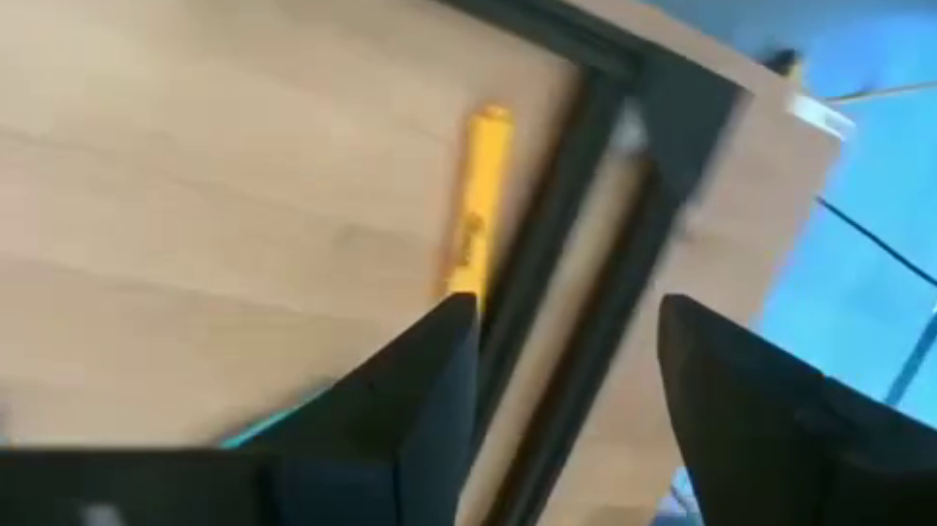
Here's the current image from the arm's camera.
Which side of the black frame rail @ <685, 99> is the yellow marker @ <488, 133> on, left or right? Return JSON.
=> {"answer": "left"}
If the yellow marker @ <488, 133> and the black frame rail @ <685, 99> exchange spots in this image, where does the black frame rail @ <685, 99> sit relative to the yellow marker @ <488, 133>, right or left? Return JSON.
=> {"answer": "left"}
